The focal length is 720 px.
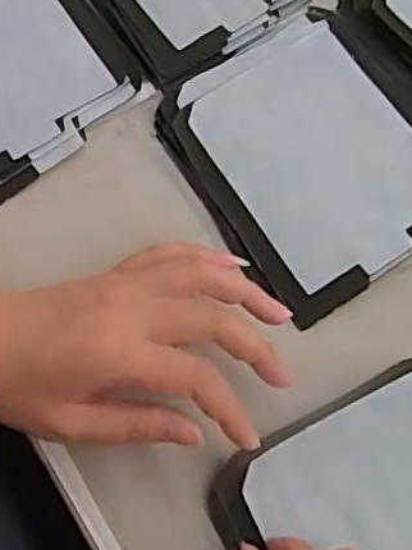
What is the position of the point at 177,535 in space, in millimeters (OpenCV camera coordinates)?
(-15, 120, 363)

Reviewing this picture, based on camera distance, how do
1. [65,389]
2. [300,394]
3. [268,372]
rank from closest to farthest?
[65,389], [268,372], [300,394]

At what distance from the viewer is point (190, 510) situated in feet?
1.20

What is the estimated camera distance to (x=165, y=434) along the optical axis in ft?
1.09

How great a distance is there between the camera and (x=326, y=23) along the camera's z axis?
42.5cm

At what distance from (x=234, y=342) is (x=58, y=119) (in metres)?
0.16

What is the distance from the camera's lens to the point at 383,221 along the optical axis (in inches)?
15.66

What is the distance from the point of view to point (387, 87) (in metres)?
0.43

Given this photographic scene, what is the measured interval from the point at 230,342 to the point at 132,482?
84mm

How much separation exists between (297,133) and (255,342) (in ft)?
0.43

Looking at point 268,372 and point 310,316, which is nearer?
point 268,372

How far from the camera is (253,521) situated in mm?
359

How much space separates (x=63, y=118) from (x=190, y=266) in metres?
0.12

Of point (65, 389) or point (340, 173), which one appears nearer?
point (65, 389)

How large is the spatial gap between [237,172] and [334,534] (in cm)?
18.4

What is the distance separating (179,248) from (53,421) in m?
0.10

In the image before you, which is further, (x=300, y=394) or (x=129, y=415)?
(x=300, y=394)

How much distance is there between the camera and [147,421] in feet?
1.08

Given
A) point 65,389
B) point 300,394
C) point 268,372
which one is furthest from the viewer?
point 300,394

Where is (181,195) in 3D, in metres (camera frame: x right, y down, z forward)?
(-0.014, -0.045, 0.402)

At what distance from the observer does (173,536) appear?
36.3 centimetres

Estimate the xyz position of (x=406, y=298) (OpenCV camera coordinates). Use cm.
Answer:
(10.6, 1.1, 40.1)

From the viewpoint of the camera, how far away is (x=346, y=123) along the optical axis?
1.357 feet
